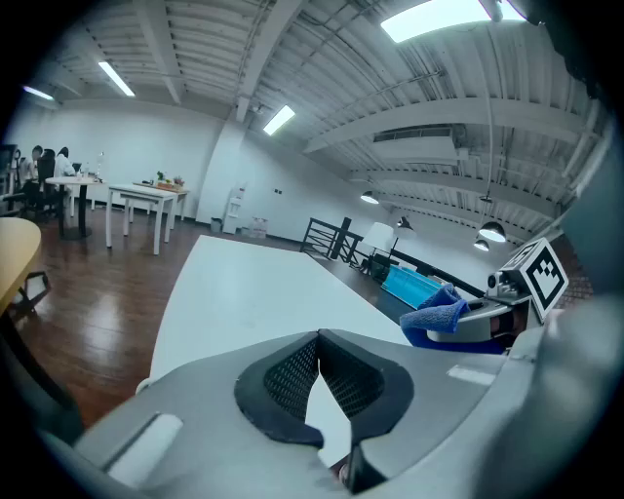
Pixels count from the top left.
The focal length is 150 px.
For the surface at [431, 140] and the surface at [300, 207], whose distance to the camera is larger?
the surface at [300, 207]
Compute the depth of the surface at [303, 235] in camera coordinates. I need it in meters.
roughly 4.57 m
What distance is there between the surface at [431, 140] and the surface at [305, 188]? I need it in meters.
roughly 3.30 m
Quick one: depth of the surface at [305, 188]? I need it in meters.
roughly 4.13 m
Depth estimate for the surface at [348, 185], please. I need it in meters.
roughly 4.67 m
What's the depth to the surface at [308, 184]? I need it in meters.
roughly 4.12 m
